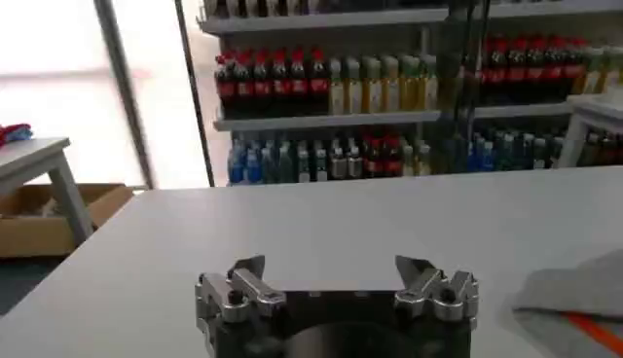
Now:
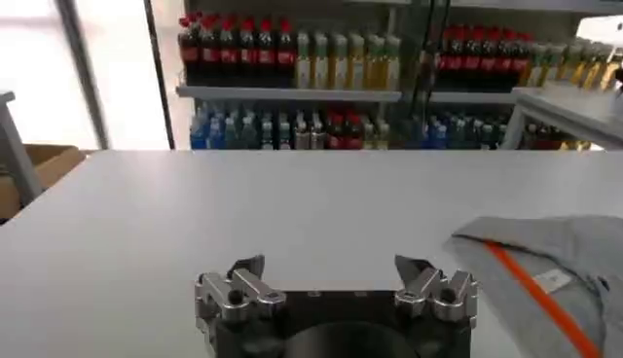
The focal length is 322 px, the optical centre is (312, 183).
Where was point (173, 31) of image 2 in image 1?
[210, 69]
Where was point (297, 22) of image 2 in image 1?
[329, 50]
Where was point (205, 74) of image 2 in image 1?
[241, 108]
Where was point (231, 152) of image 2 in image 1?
[269, 186]
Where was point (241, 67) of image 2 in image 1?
[275, 98]
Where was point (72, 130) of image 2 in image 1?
[120, 171]
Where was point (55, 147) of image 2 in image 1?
[105, 185]
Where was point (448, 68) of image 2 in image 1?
[490, 82]
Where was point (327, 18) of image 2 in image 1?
[358, 44]
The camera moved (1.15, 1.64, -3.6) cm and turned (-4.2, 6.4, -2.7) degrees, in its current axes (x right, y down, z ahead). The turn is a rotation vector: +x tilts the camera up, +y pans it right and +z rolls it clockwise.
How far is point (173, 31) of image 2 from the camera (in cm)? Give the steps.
Same point in image 1: (210, 69)
Lens distortion: small
Without the rotation = (210, 69) rotated by (4.2, -6.4, 2.7) degrees = (171, 30)
Disparity in x = 171 - 173 = -2 px, too small to triangulate
Depth by eye ≈ 152.4 cm
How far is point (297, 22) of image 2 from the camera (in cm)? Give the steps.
Same point in image 1: (329, 50)
Lens distortion: small
Without the rotation = (329, 50) rotated by (4.2, -6.4, 2.7) degrees = (300, 22)
Disparity in x = 300 - 297 = 3 px, too small to triangulate
Depth by eye ≈ 147.2 cm
